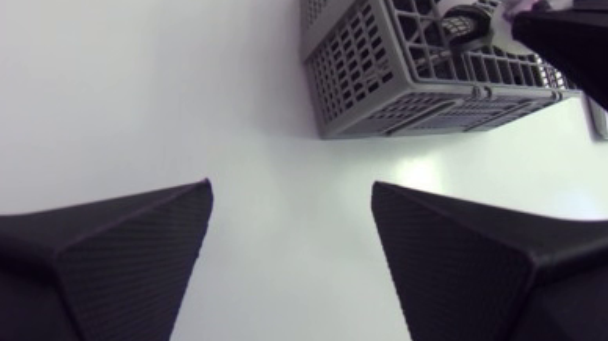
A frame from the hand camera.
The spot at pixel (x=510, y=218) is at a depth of 6 centimetres.
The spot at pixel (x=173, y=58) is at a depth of 24 centimetres.
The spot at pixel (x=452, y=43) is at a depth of 17 centimetres.
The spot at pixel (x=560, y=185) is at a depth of 39 centimetres.
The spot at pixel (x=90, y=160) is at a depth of 21 centimetres.
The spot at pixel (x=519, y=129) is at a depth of 37 centimetres.
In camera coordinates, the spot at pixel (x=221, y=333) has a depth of 22 centimetres.
